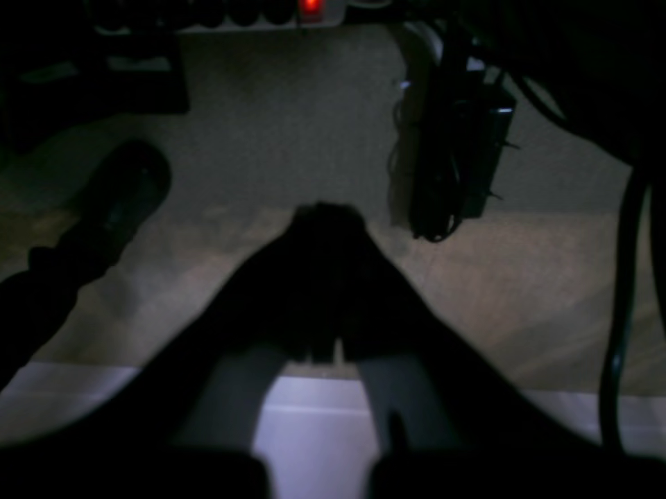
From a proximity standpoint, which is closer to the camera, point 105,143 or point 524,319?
point 105,143

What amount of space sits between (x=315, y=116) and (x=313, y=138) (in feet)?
0.110

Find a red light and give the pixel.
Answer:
[311, 7]

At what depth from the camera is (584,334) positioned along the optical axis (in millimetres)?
894

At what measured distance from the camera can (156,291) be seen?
811mm

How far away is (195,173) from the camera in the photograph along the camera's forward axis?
62.7 cm

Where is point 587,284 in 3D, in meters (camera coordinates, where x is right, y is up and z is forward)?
(0.528, -0.073, 0.798)

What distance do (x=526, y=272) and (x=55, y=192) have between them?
2.980 ft

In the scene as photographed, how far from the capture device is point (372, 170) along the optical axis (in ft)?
2.024

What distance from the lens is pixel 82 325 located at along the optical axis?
89.2cm

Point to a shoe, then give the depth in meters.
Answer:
(123, 183), 0.584 meters

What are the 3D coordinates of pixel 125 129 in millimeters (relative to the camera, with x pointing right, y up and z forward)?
(-326, 188, 578)

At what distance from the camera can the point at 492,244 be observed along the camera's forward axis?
0.736 m

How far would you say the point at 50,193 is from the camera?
65.2 cm

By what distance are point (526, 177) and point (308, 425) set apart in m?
0.682

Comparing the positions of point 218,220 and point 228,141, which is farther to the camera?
point 218,220

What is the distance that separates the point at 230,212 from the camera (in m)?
0.676

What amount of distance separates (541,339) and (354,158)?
66.2 cm

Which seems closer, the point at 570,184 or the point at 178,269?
the point at 570,184
